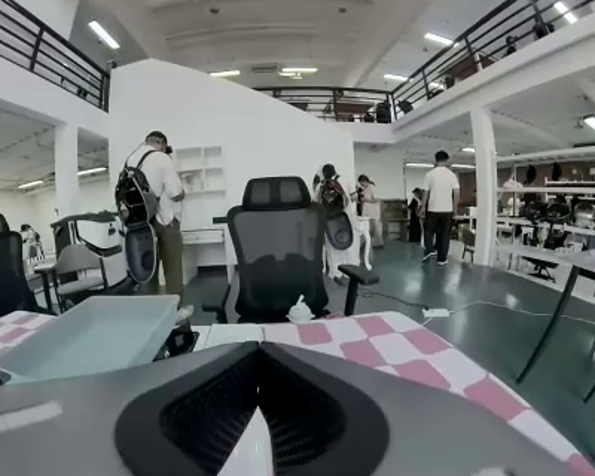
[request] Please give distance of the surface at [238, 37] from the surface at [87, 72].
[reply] 14.8 feet.
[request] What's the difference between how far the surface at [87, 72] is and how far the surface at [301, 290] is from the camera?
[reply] 3.6 feet.
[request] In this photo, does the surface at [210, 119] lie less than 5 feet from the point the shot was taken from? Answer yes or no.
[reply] No.
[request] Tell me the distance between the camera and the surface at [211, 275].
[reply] 10.3 feet.
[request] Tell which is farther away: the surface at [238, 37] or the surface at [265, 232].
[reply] The surface at [238, 37].
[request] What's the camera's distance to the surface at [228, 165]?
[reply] 10.1 feet.
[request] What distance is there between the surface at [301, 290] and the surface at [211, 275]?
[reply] 7.8 feet.
